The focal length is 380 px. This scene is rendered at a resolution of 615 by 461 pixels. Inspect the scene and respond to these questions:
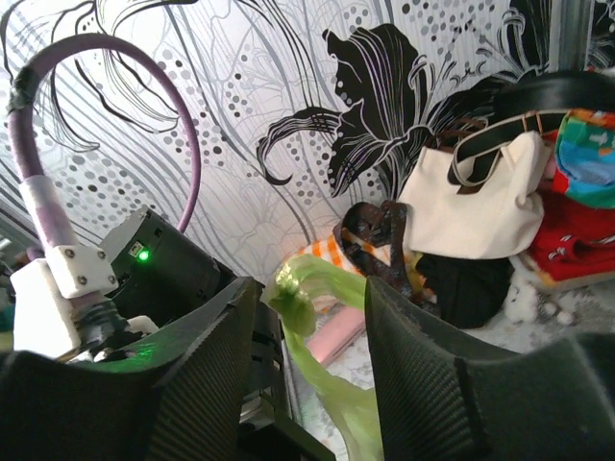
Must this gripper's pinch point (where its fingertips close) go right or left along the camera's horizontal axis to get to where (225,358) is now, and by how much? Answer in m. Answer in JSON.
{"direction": "left", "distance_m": 0.023}

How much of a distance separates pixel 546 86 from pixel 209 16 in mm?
532

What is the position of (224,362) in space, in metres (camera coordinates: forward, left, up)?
(0.101, 0.023, -0.034)

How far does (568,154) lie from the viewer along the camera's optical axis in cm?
54.8

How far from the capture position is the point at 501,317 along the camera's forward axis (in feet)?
2.122

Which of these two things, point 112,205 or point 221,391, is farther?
point 112,205

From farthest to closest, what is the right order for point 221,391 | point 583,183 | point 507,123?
point 507,123 → point 583,183 → point 221,391

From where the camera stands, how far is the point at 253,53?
58.4cm

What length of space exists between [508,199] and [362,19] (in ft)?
1.187

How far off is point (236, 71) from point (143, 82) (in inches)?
5.70

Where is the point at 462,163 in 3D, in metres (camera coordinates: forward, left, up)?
(0.677, -0.280, 0.131)

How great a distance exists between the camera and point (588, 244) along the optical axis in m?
0.529

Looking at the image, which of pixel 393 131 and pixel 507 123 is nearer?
pixel 507 123

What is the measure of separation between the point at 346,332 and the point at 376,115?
42.8 centimetres

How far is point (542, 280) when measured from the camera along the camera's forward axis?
1.849ft

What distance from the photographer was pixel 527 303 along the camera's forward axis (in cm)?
61.5

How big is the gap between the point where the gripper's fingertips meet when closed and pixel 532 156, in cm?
55.4

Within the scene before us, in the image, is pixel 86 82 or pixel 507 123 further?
pixel 507 123

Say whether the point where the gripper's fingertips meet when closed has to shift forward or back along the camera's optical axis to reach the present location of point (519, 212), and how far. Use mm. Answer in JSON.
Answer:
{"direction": "forward", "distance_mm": 400}

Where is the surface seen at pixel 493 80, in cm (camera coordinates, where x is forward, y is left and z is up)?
(71.7, -35.8, 30.2)

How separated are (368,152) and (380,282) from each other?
66.3 centimetres

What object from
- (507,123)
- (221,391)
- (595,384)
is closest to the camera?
(595,384)

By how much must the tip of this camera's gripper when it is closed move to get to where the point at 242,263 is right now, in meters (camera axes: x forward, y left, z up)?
(0.728, 0.155, -0.047)

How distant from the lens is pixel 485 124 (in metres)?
0.674

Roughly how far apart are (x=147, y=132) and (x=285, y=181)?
270 mm

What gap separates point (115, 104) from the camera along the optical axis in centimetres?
58.5

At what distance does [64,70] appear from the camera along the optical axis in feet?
1.769
